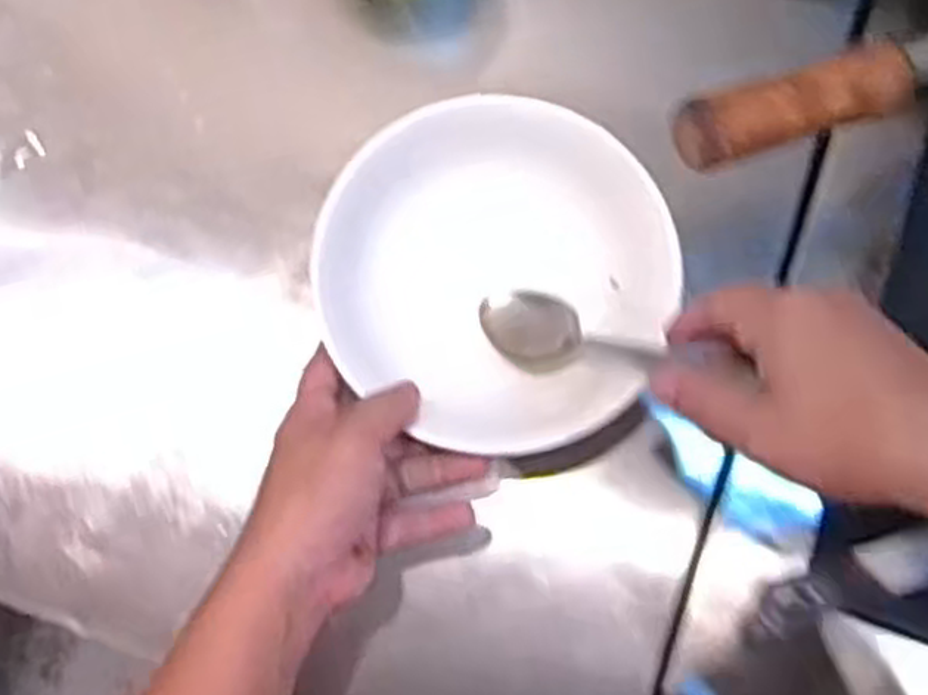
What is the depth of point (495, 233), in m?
0.510
